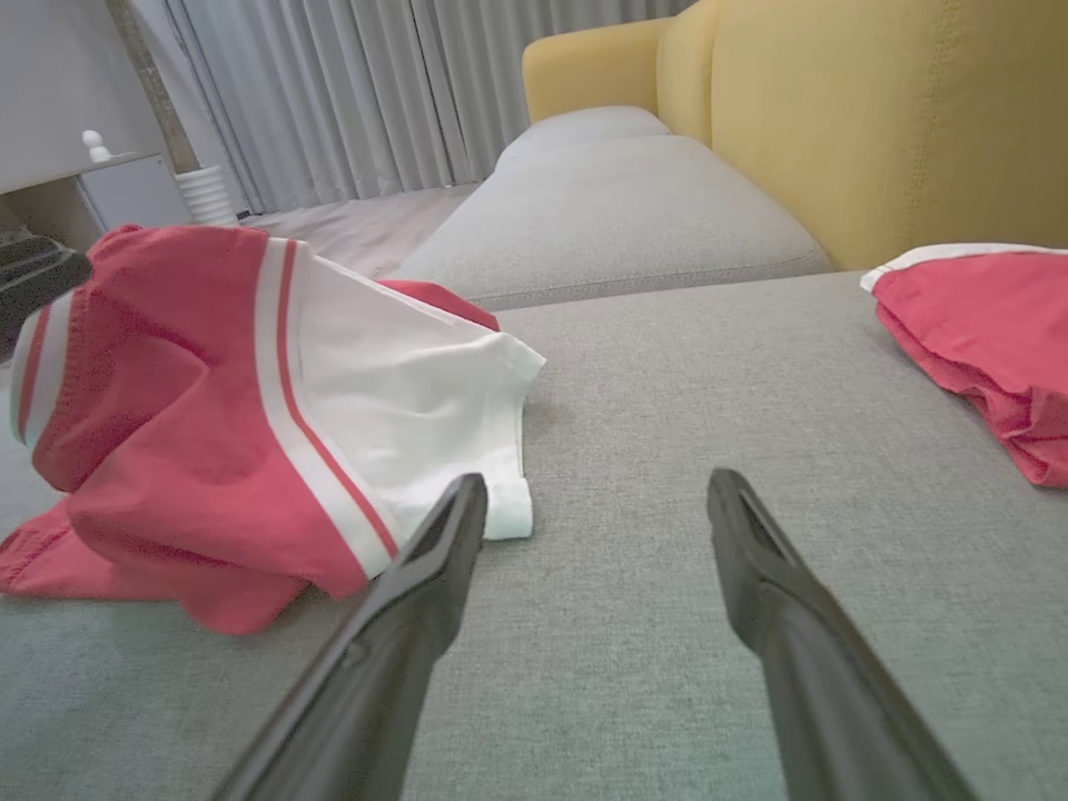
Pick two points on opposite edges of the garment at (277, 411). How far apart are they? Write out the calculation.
Actual size ≈ 15.6 cm
Opposite edges: (242, 632), (304, 245)
Size in pixels = √((304 - 242)² + (632 - 245)²) = 392 px
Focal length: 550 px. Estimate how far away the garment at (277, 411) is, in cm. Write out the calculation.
Distance from the camera = focal length × actual size / size in pixels = 550 × 15.6 / 392 = 21.9 cm
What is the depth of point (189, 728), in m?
0.179
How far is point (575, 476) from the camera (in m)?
0.247
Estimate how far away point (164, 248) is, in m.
0.201
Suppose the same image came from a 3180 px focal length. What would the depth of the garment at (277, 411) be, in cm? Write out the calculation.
Distance from the camera = focal length × actual size / size in pixels = 3180 × 15.6 / 392 = 126.6 cm
